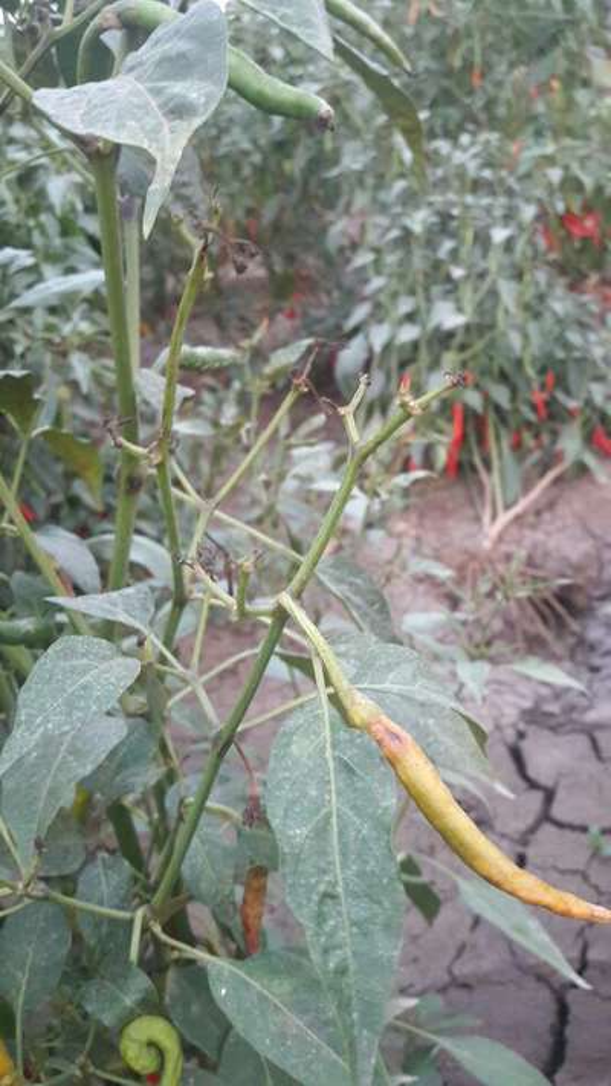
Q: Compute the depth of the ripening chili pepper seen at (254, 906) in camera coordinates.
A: The depth of the ripening chili pepper seen at (254, 906) is 722mm.
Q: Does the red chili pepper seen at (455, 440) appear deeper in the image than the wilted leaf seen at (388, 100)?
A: Yes
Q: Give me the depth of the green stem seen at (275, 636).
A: Along the camera's viewing axis, the green stem seen at (275, 636) is 577mm out.
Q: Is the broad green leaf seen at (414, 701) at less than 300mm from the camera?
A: No
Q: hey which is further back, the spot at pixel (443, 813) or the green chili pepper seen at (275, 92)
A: In terms of distance to the camera, between the spot at pixel (443, 813) and the green chili pepper seen at (275, 92) the larger belongs to the green chili pepper seen at (275, 92).
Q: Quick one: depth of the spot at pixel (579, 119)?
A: The spot at pixel (579, 119) is at a depth of 1899mm.
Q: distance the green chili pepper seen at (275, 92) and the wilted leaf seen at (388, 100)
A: The distance of the green chili pepper seen at (275, 92) from the wilted leaf seen at (388, 100) is about 117mm.
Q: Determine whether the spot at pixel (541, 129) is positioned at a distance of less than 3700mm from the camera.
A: Yes
